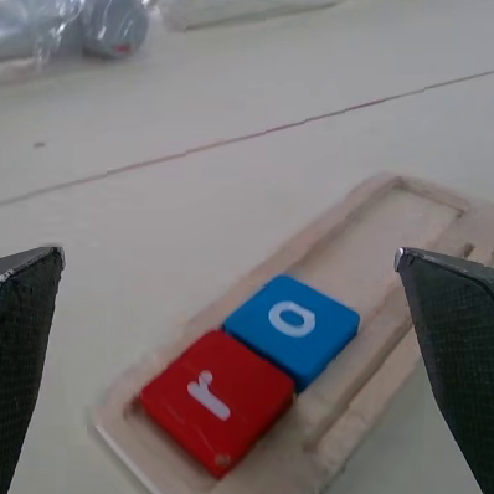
I'm about to grab the blue block located at x=292, y=325. How wide is it? Around 3.0 cm
Quick one: depth of the blue block located at x=292, y=325? Around 14.5 cm
What's the distance to the wooden tray located at x=344, y=252 from the camera position? Around 17.3 cm
